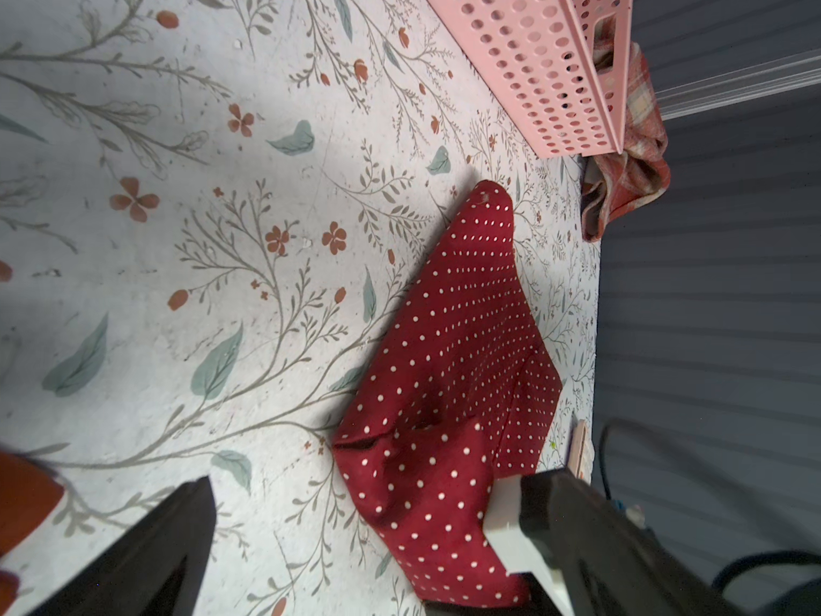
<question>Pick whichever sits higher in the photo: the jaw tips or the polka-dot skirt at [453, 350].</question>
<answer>the polka-dot skirt at [453, 350]</answer>
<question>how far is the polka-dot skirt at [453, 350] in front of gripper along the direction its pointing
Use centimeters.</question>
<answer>~15.5 centimetres</answer>
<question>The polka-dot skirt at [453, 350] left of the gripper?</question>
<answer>no</answer>
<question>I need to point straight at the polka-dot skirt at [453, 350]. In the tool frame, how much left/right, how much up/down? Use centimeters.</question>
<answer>right: 5.6 centimetres and down: 6.6 centimetres</answer>
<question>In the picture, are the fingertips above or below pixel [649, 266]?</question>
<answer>below</answer>
